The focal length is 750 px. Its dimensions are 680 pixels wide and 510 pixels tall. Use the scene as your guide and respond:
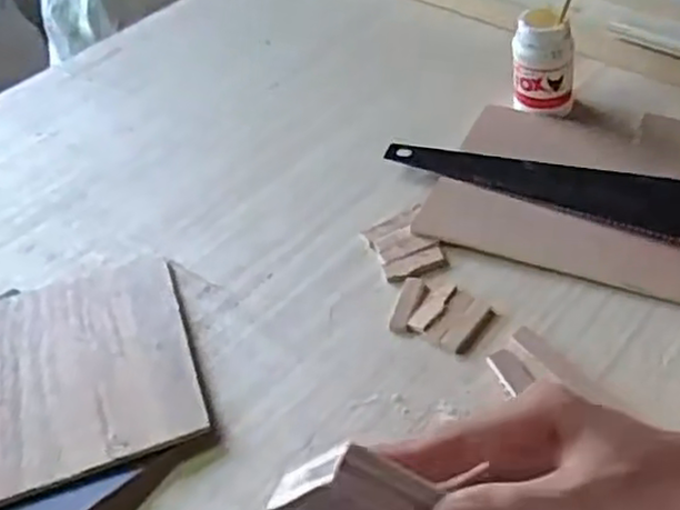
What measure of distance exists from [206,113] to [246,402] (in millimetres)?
512

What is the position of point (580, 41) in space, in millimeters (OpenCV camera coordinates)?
(344, -308, 1033)

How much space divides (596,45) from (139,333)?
0.70 m

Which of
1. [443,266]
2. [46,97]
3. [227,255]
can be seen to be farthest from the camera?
[46,97]

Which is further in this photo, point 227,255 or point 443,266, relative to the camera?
point 227,255

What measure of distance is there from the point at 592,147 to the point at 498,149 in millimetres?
117

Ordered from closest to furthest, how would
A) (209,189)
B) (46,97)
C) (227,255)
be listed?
(227,255) → (209,189) → (46,97)

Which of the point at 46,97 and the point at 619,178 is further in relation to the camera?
the point at 46,97

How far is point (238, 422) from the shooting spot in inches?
28.94

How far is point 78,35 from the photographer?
83.13 inches

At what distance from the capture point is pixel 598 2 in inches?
41.93

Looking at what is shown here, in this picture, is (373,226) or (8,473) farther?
(373,226)

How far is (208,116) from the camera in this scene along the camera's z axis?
111.9 centimetres

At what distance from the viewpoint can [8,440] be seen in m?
0.73

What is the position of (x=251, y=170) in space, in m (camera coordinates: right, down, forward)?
(-0.105, -0.108, 1.009)

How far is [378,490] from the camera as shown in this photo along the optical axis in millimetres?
266

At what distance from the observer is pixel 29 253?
0.96 m

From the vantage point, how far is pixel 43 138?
1.12m

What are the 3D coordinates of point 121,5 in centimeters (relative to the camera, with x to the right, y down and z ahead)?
(-53.9, -64.6, 210.6)

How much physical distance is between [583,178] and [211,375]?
18.10 inches

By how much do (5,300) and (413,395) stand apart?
0.45m

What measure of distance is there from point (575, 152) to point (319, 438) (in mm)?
454

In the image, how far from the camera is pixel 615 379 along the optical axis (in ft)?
2.25
